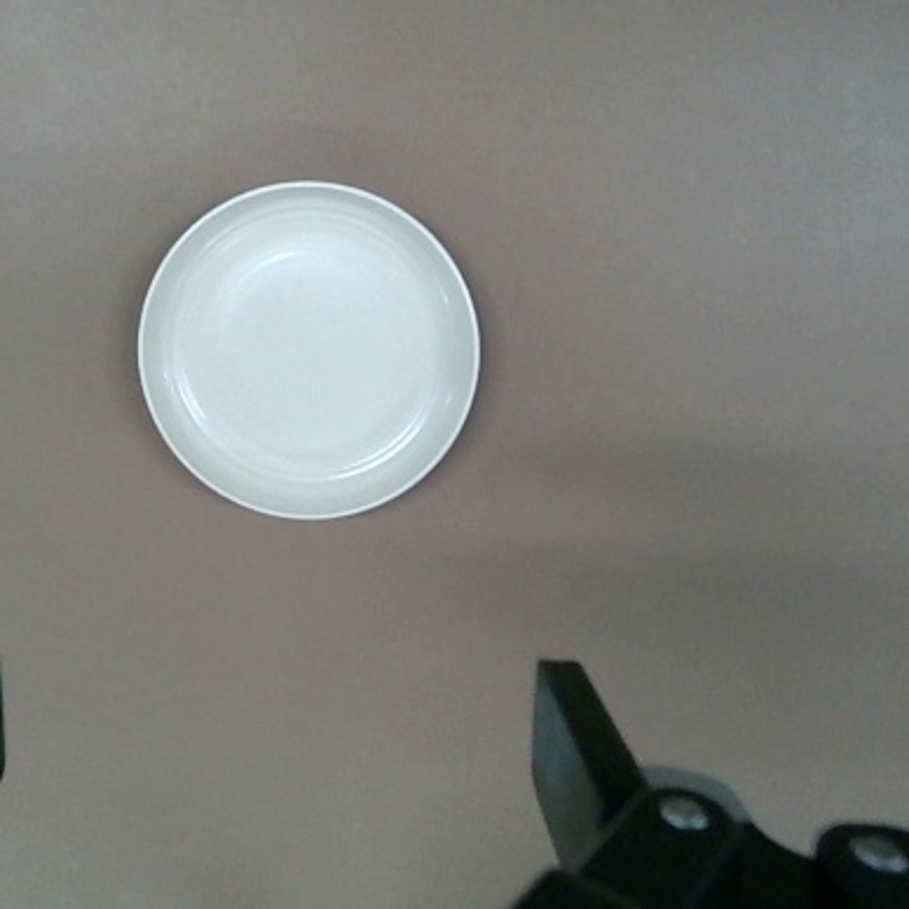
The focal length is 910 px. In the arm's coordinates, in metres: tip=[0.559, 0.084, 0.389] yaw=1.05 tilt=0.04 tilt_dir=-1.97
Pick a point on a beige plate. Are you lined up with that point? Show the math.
Beige plate: pixel (310, 350)
Going straight down, the gripper lands at: (337, 372)
Gap right in the image ≈ -0.016 m
Gap up in the image ≈ 0.013 m
Image right, in the arm's axes = (cos(yaw), sin(yaw)) = (cos(1.05), sin(1.05)) = (0.498, 0.867)
Image up, in the arm's axes = (-sin(yaw), cos(yaw)) = (-0.867, 0.498)
Move = gap right · image right + gap up · image up = -0.016 · (0.498, 0.867) + 0.013 · (-0.867, 0.498) = (-0.019, -0.007) m
Goal = tip + move = (0.559, 0.084) + (-0.019, -0.007) = (0.540, 0.077) m
Length of the move = √((-0.019)² + (-0.007)²) = 0.02025 m
Lined up (within 0.02 m)? 0.02025 ≥ 0.02, so no
